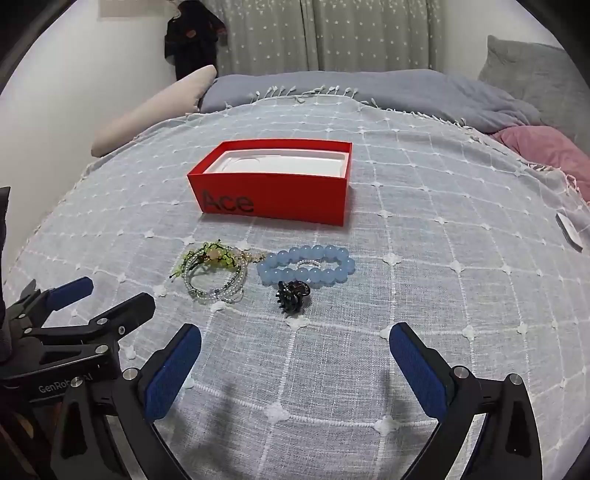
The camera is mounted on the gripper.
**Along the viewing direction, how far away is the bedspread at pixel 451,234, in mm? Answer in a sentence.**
The camera sees the bedspread at pixel 451,234 at a depth of 210 millimeters.

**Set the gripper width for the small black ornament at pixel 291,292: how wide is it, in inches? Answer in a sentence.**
To fit around the small black ornament at pixel 291,292, the fingers should spread 0.8 inches.

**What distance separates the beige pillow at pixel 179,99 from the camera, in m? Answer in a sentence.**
The distance from the camera to the beige pillow at pixel 179,99 is 0.657 meters.

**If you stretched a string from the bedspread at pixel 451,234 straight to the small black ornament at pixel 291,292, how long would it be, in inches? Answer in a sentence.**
Measured in 3D, the distance from the bedspread at pixel 451,234 to the small black ornament at pixel 291,292 is 7.5 inches.

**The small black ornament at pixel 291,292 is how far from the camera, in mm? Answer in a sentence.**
The estimated depth of the small black ornament at pixel 291,292 from the camera is 169 millimeters.

